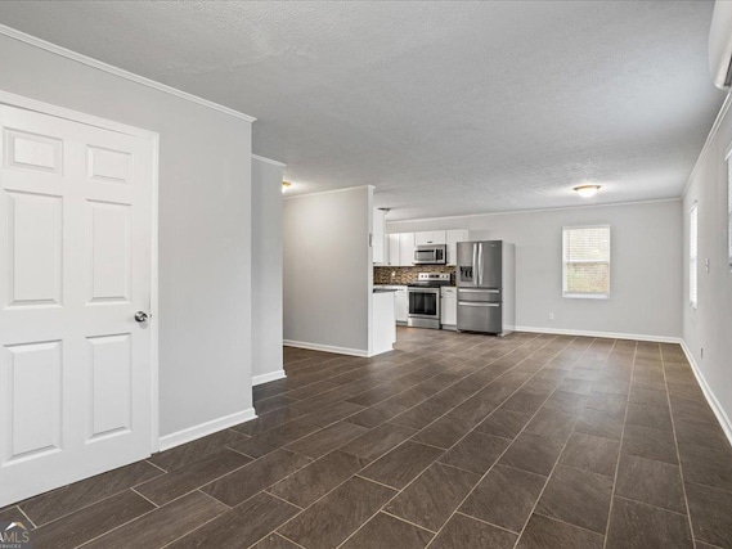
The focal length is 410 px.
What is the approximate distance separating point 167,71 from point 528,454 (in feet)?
11.0

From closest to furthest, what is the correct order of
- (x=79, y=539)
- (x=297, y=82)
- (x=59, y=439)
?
(x=79, y=539), (x=59, y=439), (x=297, y=82)

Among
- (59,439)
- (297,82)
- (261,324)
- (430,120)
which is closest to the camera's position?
(59,439)

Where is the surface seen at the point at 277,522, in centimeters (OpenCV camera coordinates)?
(-42, 117, 195)

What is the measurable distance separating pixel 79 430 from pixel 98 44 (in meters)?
2.17

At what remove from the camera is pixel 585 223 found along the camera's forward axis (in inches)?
299

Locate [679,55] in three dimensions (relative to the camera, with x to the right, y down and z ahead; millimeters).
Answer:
(1806, -1258, 2413)

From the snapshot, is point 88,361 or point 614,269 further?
point 614,269

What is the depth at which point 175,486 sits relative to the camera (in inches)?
90.0

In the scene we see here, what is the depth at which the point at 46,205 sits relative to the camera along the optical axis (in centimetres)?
226

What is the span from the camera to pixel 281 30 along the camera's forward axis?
215cm

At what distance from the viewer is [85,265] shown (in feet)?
7.86

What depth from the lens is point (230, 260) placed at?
3.21 m

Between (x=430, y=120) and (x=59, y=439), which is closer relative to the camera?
(x=59, y=439)

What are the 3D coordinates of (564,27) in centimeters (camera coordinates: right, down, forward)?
(102, -127, 215)

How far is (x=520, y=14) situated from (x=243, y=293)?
8.49 ft

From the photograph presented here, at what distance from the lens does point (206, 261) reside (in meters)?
3.03

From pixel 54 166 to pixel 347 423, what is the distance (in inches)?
101

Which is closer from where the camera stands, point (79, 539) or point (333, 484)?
point (79, 539)

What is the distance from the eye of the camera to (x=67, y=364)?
2320 millimetres

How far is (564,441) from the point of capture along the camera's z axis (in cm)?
294

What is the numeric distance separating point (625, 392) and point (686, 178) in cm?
316

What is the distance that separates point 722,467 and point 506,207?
5.78 m
